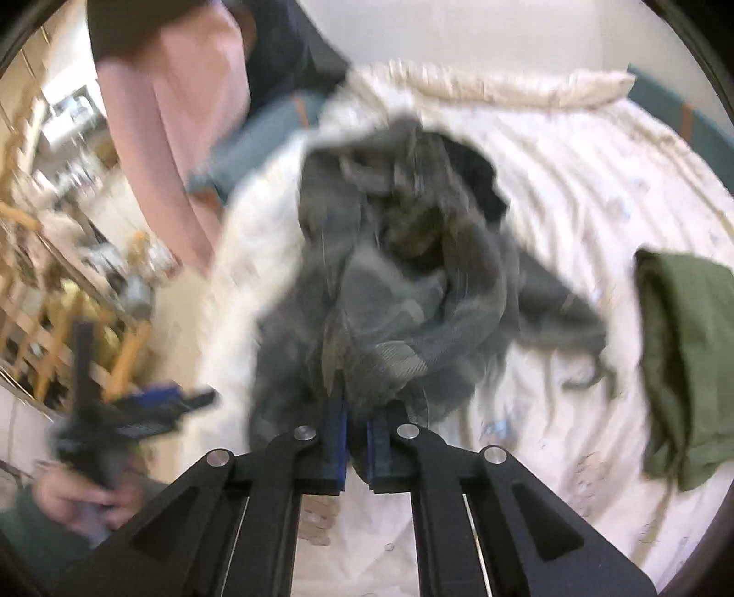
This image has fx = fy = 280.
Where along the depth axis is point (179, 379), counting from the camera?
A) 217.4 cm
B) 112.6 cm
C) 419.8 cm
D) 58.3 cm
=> B) 112.6 cm
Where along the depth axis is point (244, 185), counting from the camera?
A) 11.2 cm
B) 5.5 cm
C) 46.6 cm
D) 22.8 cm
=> C) 46.6 cm
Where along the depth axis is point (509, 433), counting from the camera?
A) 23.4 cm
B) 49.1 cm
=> A) 23.4 cm
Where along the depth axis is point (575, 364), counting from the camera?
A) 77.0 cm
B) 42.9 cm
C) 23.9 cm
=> C) 23.9 cm
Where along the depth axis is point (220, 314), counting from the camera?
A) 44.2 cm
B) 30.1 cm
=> A) 44.2 cm
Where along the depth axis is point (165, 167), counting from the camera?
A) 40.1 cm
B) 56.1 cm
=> B) 56.1 cm
